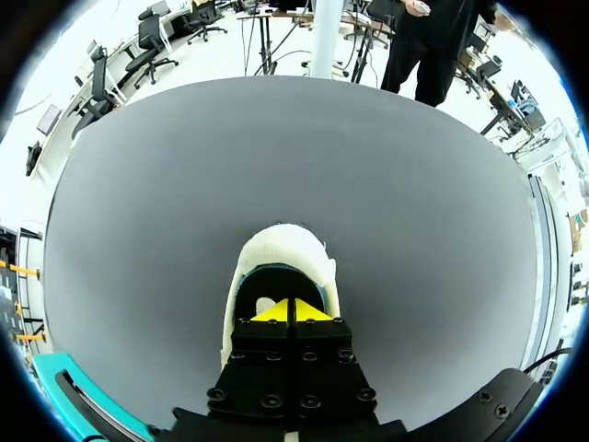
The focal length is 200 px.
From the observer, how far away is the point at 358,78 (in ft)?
3.058

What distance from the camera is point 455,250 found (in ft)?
0.680

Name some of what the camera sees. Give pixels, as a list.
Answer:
- white shoe (280, 246)

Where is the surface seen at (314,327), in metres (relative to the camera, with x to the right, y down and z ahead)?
(0.009, 0.044, 0.075)

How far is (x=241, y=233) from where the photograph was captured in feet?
0.698

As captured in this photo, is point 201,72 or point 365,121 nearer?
point 365,121

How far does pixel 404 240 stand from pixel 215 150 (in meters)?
0.275

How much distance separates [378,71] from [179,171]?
7.565 ft

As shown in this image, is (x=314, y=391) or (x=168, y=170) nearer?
(x=314, y=391)

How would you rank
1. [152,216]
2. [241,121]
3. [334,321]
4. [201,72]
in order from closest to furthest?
1. [334,321]
2. [152,216]
3. [241,121]
4. [201,72]

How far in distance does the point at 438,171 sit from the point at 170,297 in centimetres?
42.4

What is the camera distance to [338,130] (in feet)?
0.825

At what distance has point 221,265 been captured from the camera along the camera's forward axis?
20.3 cm

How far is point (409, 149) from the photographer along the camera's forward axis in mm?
248

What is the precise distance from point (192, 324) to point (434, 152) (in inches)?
17.26

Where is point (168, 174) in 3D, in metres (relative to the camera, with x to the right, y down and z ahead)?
(-0.180, -0.074, 0.234)

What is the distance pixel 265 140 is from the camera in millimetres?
245

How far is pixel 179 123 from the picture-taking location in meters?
0.260
